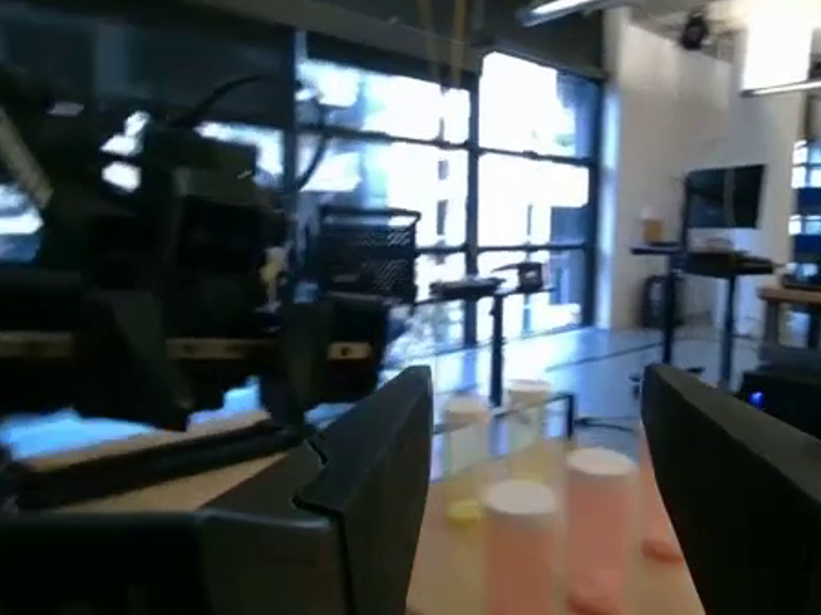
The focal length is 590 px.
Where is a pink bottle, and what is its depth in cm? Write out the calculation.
Location: (522, 506)
Edges: (487, 547), (554, 547)
Size in pixels = 554 − 487 = 67 px
Physical size ≈ 2.4 cm
Distance from the camera = focal length × physical size / size in pixels = 590 × 2.4 / 67 = 21.1 cm
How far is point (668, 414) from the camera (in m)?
0.09
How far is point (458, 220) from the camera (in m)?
4.50
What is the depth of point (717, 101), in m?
5.47
